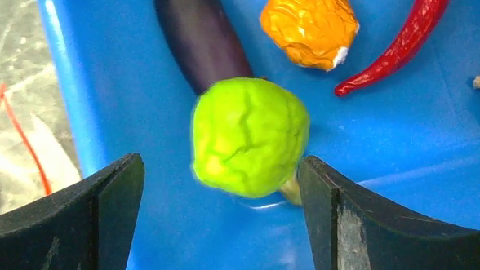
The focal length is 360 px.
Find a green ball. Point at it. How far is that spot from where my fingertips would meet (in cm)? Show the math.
Where the fingertips would meet: pixel (221, 162), depth ≈ 14.9 cm
Green ball: pixel (251, 120), depth ≈ 14.8 cm
Forward = object depth − fingertip depth = 14.8 − 14.9 = -0.1 cm
Right of the fingertips ≈ 1.2 cm
Down from the fingertips ≈ -1.8 cm
Straight-line distance = √(forward² + right² + down²) = √((-0.1)² + 1.2² + (-1.8)²) = 2.2 cm
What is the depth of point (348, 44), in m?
0.245
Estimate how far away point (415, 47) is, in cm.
23.6
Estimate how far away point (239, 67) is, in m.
0.252
